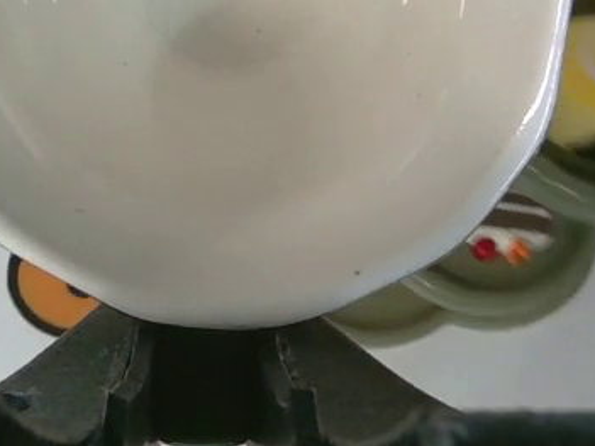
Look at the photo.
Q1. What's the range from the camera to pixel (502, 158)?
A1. Approximately 0.090 m.

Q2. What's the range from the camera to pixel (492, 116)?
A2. Approximately 0.091 m.

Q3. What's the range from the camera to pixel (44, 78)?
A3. Approximately 0.099 m.

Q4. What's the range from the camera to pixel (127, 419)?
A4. Approximately 0.066 m.

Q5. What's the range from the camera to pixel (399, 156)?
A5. Approximately 0.099 m.

